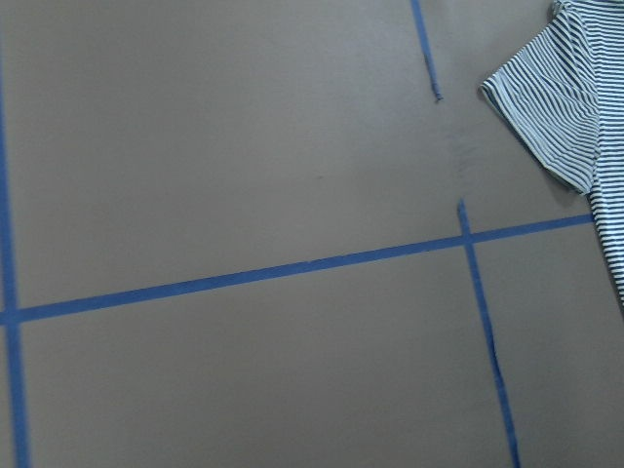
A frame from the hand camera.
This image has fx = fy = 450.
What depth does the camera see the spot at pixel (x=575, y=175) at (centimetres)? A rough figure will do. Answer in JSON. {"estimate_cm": 50}
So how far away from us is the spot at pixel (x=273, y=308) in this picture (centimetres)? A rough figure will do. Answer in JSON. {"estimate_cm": 39}
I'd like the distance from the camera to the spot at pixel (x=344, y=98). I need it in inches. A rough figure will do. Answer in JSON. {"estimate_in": 18}
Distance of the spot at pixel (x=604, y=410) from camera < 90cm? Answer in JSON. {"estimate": true}
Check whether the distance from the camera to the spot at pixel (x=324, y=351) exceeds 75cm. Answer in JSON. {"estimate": false}
